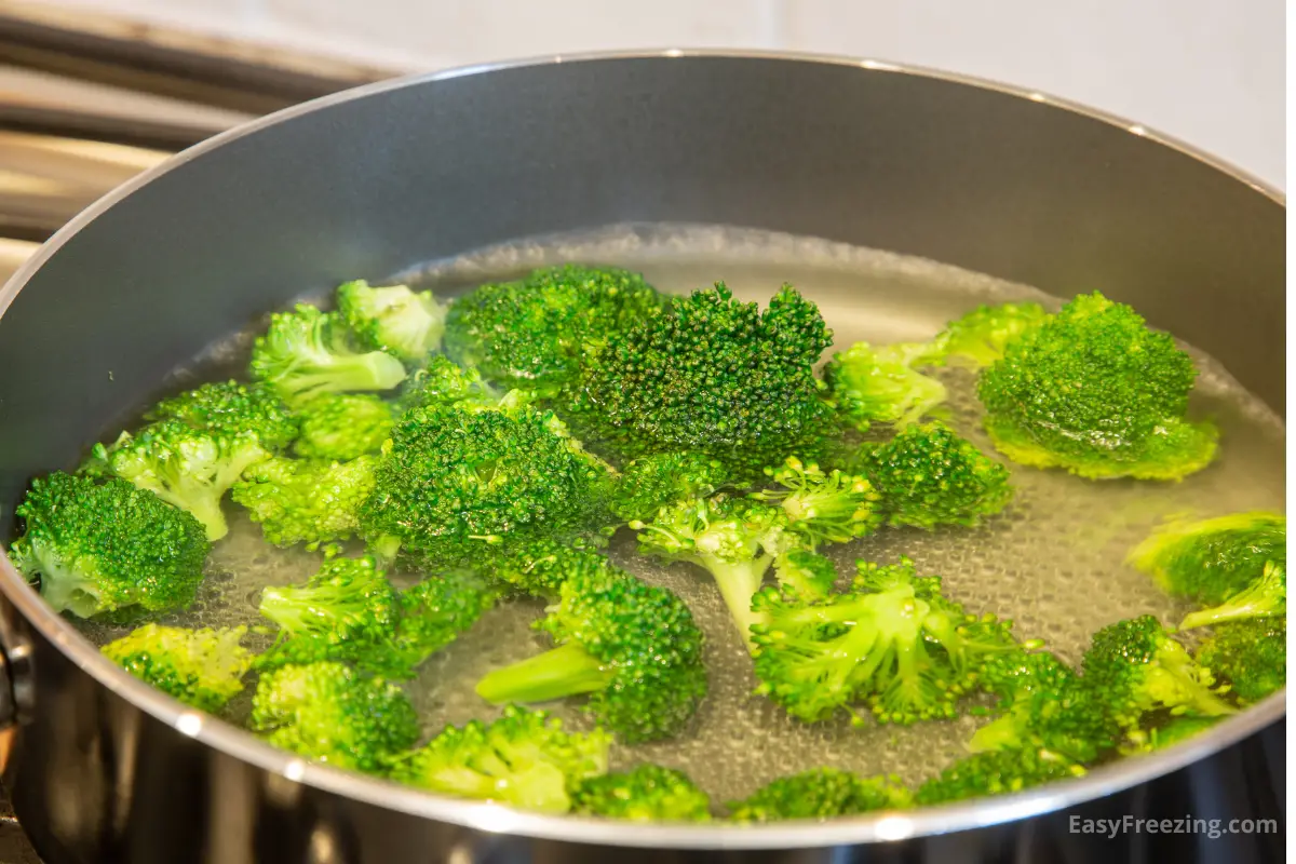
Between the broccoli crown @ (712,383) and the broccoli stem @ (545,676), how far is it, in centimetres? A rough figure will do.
about 8cm
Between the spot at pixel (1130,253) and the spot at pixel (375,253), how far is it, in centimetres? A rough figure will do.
about 19cm
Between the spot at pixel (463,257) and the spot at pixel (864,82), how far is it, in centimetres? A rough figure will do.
about 11cm
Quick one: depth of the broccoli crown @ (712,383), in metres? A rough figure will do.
about 0.40m
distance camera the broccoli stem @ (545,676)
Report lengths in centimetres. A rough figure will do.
about 36cm
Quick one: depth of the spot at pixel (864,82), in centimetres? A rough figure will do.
about 46cm
